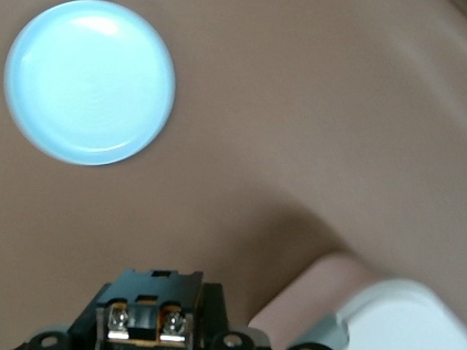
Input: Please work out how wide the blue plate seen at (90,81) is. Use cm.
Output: roughly 19.5 centimetres
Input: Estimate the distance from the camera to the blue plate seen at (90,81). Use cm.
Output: roughly 50.1 centimetres
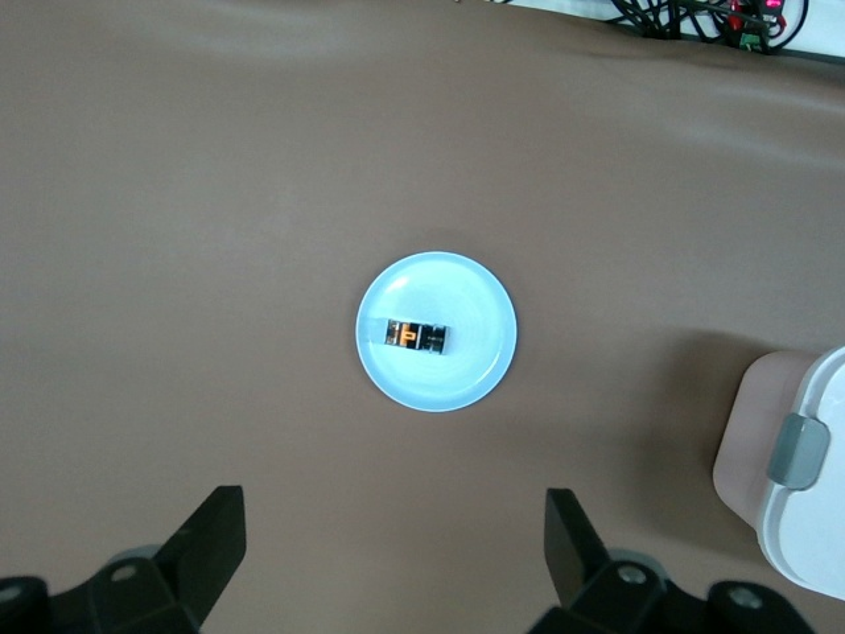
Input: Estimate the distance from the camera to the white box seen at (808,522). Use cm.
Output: roughly 45.8 centimetres
